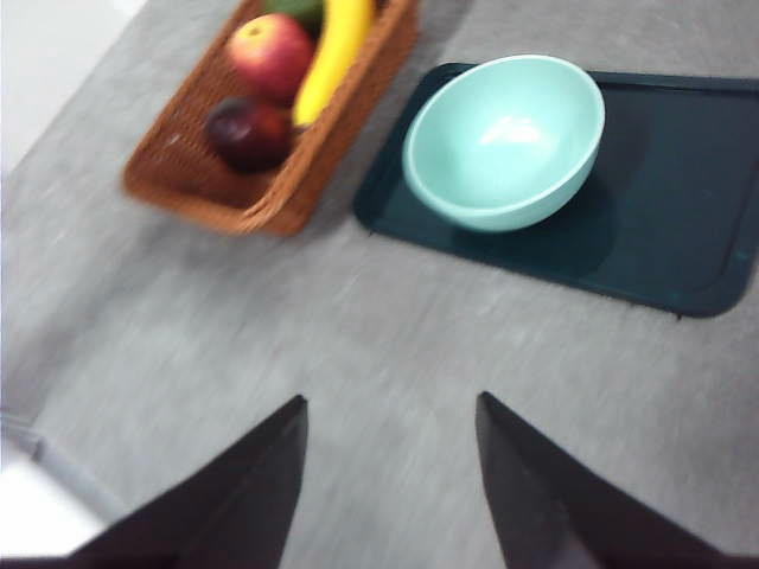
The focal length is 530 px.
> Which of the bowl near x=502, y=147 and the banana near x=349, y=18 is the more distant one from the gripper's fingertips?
The banana.
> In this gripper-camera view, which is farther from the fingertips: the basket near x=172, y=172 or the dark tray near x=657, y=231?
The basket.
